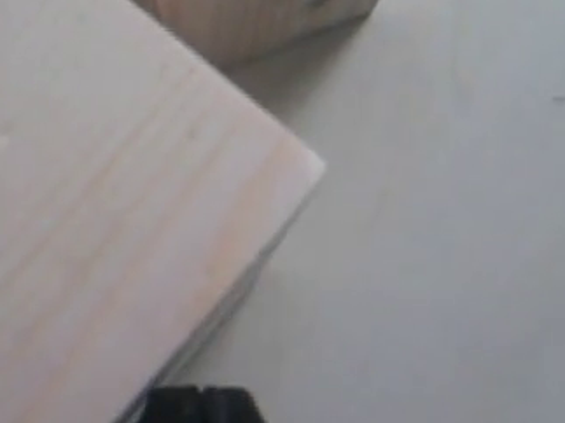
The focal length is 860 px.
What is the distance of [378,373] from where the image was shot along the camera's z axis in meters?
0.170

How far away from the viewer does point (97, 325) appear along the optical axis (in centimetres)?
9.0

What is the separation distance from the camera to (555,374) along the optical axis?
0.174 metres

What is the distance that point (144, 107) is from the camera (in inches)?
3.76

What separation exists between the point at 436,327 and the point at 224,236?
90 mm

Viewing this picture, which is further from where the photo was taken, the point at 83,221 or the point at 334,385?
the point at 334,385

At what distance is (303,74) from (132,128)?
0.091 meters

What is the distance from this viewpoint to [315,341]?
0.170 metres

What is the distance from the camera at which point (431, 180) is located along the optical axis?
0.589 ft

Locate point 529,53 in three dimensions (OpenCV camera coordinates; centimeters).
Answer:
(5.1, -3.3, 18.7)

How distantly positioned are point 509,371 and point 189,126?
0.339ft

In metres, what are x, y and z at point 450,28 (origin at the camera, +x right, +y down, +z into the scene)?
(0.035, -0.038, 0.187)

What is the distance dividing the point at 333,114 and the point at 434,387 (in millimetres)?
58

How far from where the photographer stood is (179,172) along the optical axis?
0.095 m

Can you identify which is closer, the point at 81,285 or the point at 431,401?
the point at 81,285

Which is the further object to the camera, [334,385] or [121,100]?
[334,385]

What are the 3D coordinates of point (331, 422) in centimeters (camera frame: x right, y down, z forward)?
(0.9, 4.1, 16.7)

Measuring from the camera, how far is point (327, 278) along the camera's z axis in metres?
0.173

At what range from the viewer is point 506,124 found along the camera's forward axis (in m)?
0.184

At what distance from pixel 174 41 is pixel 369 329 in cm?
9.1

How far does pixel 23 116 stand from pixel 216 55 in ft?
0.266
